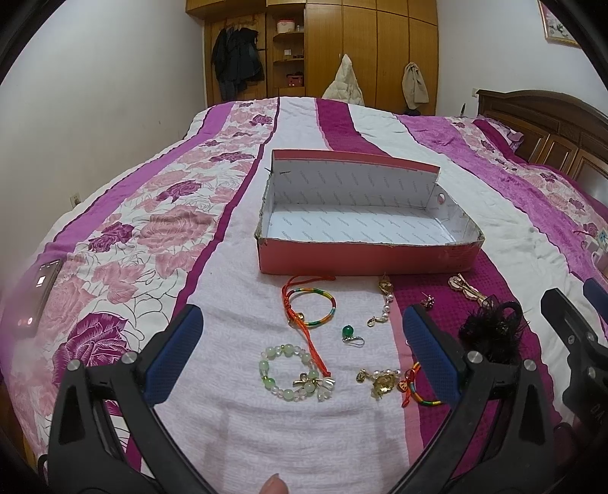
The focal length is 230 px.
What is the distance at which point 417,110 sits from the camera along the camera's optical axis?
2133 millimetres

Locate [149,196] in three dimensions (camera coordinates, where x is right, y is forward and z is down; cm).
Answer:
(-30.0, 38.8, -9.1)

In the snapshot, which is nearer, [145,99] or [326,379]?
[326,379]

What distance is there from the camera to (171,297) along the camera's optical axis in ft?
0.675

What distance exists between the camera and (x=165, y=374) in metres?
0.064

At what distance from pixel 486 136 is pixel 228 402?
1734mm

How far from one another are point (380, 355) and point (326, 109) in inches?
47.22

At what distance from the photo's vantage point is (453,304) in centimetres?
20.0

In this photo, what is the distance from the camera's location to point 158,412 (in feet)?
0.380

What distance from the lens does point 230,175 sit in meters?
0.440

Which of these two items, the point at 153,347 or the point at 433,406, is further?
the point at 433,406

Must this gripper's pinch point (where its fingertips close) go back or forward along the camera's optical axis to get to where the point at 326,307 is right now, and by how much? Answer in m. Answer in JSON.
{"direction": "forward", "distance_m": 0.076}

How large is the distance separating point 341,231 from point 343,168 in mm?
99

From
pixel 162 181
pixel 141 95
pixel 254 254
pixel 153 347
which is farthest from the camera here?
pixel 141 95

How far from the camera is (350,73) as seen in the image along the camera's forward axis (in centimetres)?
191.9

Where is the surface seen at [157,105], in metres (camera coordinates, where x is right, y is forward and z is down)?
(-1.362, 1.641, -1.313)

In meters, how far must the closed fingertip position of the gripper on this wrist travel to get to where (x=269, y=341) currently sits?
0.070

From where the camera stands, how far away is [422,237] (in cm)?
29.8

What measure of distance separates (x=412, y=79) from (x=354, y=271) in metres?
2.757

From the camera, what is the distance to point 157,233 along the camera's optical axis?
0.969 ft

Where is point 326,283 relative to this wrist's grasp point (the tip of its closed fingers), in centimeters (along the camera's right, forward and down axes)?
(2.7, 9.9, 0.6)

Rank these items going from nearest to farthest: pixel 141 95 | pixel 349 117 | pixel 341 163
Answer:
pixel 341 163, pixel 349 117, pixel 141 95

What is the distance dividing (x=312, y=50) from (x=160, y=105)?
5.408ft

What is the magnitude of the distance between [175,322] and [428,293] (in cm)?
23.0

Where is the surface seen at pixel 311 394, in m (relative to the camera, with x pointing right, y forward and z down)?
(0.008, 0.142, 0.109)

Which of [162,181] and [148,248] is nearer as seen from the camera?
[148,248]

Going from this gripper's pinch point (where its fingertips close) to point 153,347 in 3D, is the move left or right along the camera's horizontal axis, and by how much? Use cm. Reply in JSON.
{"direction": "left", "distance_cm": 5.4}
